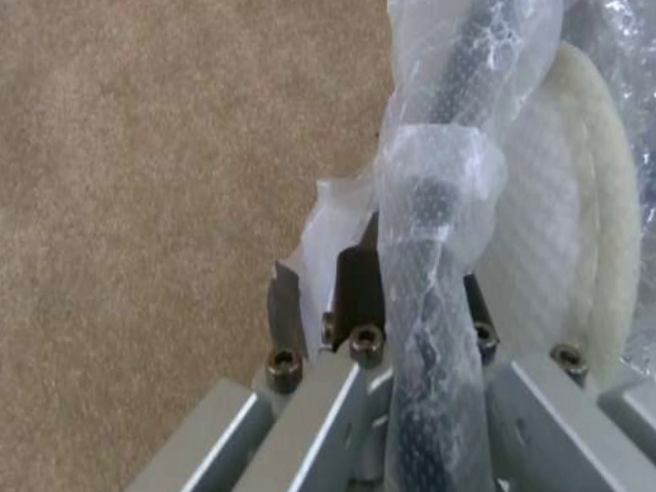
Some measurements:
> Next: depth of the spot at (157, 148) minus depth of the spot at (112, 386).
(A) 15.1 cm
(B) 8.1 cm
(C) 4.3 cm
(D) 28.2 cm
B
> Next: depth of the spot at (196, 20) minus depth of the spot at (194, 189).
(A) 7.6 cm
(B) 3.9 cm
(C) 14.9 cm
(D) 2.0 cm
A
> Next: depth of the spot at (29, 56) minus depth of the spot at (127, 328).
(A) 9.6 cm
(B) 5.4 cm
A
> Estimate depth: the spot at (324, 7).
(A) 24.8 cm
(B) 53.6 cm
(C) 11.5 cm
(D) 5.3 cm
B
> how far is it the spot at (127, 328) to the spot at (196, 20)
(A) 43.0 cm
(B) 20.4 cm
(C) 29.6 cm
C
